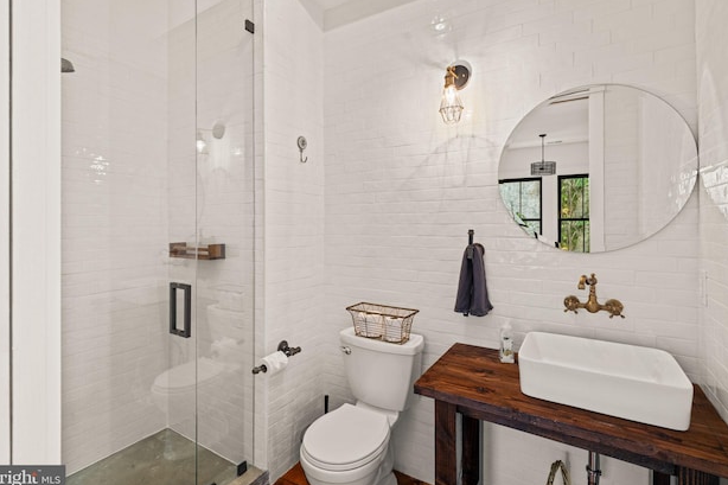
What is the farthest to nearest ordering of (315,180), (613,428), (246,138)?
(315,180), (246,138), (613,428)

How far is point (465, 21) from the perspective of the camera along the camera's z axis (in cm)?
189

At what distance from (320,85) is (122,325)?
1.73 metres

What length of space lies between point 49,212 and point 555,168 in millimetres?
1854

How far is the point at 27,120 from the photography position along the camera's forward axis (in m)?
0.74

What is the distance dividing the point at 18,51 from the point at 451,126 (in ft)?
5.54

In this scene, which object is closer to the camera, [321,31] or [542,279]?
[542,279]

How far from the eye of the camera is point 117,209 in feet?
4.55

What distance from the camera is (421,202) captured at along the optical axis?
2030 mm

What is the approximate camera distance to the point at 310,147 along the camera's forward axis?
2.23m

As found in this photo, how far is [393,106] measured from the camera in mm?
2098

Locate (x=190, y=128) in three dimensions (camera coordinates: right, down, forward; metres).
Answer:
(-0.78, -0.51, 1.63)

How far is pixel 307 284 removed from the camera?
2.21 meters

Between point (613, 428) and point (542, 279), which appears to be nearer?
point (613, 428)

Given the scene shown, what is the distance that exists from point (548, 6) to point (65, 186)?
2118 mm

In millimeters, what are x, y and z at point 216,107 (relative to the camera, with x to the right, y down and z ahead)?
(-710, -650, 1741)

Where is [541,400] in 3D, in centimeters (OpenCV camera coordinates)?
(65, 58, 134)

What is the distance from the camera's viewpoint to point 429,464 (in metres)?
2.03

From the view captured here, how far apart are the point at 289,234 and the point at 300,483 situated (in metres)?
1.34

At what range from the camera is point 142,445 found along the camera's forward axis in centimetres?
152

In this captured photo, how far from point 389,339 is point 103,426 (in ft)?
4.15

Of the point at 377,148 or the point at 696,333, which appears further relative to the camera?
the point at 377,148

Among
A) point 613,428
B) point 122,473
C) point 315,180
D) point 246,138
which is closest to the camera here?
point 613,428
